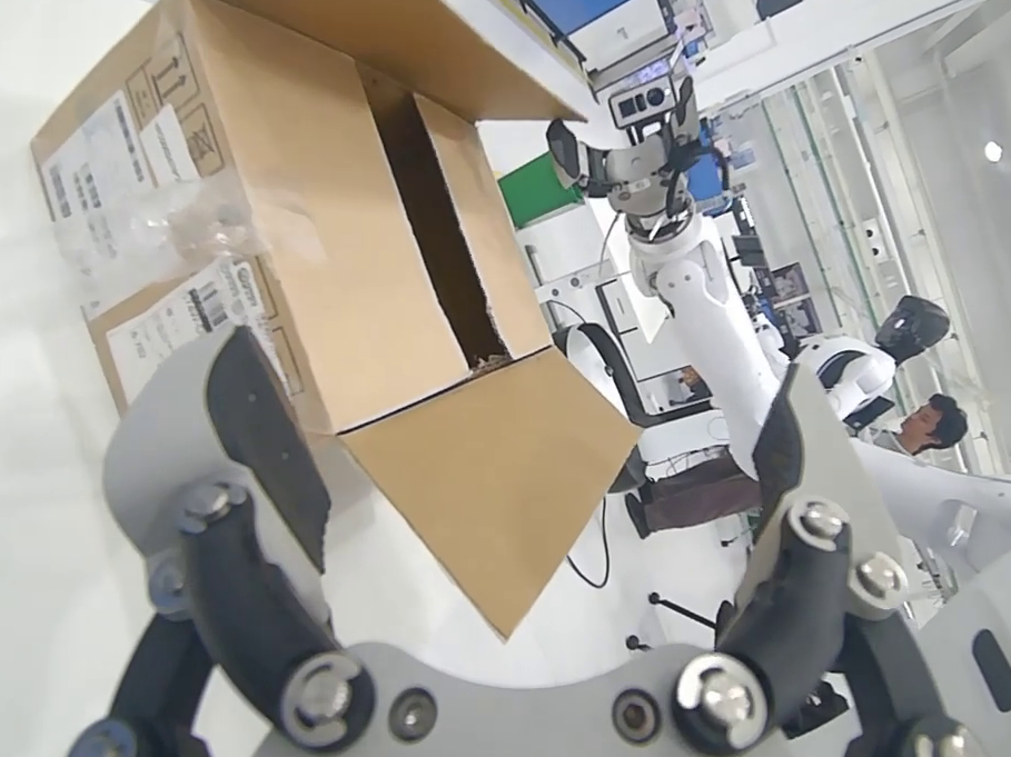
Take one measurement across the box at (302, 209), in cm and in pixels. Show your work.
True size ≈ 45.7 cm
Edges: (92, 70), (633, 428)
Size in the image = √((633 − 92)² + (428 − 70)²) = 649 px
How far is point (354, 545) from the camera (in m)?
0.44
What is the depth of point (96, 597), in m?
0.28
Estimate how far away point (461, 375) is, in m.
0.34
